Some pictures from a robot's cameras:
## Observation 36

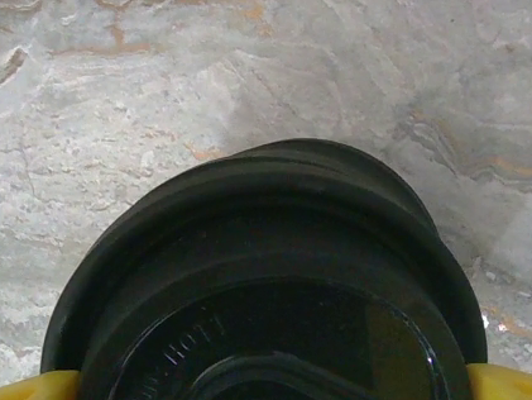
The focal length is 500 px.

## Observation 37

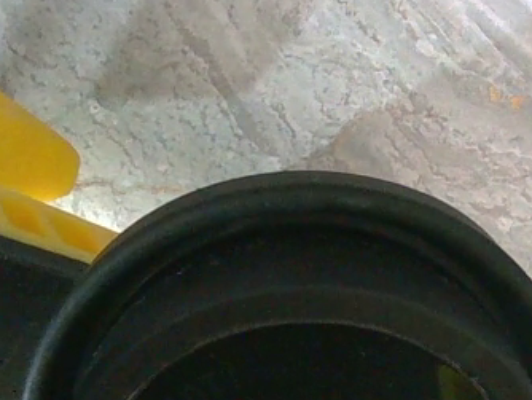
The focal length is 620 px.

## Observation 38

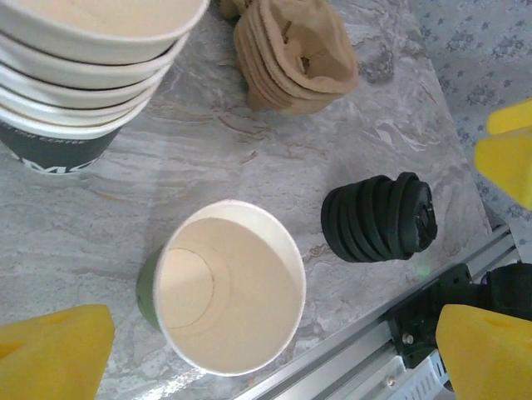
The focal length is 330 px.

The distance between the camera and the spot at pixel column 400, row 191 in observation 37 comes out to 3.5 in.
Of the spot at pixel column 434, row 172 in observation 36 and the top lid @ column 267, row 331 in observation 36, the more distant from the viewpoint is the spot at pixel column 434, row 172 in observation 36.
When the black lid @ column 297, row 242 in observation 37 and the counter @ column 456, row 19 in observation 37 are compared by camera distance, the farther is the counter.
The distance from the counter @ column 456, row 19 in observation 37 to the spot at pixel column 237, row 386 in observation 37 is 5.7 in.
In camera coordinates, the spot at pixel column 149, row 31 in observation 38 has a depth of 4.0 in.
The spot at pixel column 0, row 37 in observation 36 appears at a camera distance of 7.5 in.
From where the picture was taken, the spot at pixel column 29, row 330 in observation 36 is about 8.2 in away.
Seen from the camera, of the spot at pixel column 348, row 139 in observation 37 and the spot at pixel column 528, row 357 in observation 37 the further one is the spot at pixel column 348, row 139 in observation 37.
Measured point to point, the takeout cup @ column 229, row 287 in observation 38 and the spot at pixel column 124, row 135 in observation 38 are 5.9 in apart.
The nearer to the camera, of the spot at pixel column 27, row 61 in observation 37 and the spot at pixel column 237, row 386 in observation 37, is the spot at pixel column 237, row 386 in observation 37.
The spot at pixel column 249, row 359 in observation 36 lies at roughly 3.2 in from the camera.
